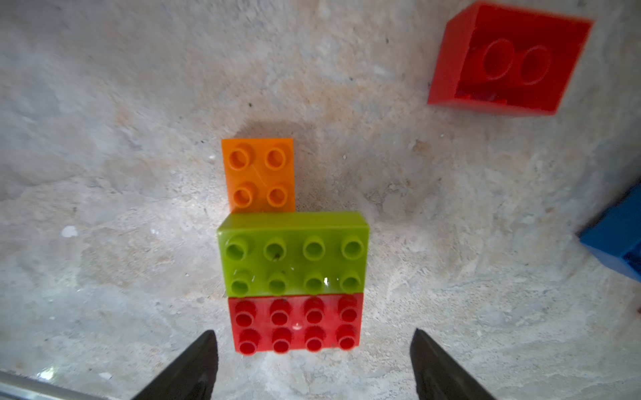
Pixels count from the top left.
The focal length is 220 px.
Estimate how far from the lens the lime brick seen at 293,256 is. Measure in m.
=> ~0.098 m.
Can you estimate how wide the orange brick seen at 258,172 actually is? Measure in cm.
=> ~3.1 cm.
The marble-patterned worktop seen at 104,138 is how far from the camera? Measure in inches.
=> ~4.5 in.
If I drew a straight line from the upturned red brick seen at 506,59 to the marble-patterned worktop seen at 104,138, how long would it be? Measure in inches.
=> ~7.4 in.
